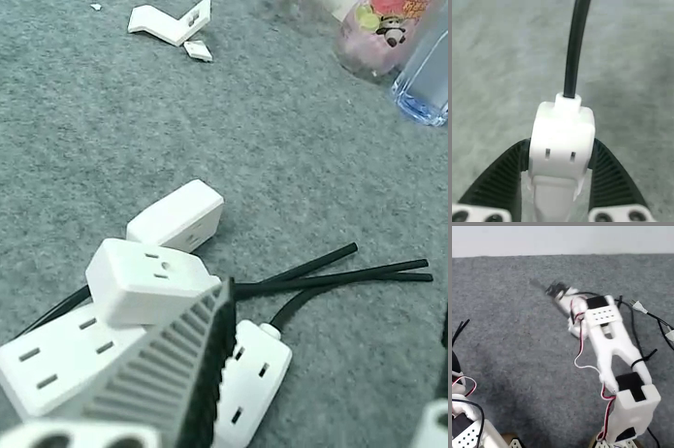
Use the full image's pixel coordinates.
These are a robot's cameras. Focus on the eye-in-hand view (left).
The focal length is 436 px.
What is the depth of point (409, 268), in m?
0.23
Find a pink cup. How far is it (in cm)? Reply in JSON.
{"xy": [384, 11], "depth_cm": 31.5}
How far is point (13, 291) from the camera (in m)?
0.16
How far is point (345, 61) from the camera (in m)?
0.34
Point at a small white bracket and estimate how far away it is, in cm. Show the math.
Location: (171, 23)
Edge pixels: (127, 30), (210, 19)
Apparent size = √((210 − 127)² + (30 − 19)²) = 84 px
True size ≈ 5.1 cm
Depth = focal length × true size / apparent size = 436 × 5.1 / 84 = 26.5 cm
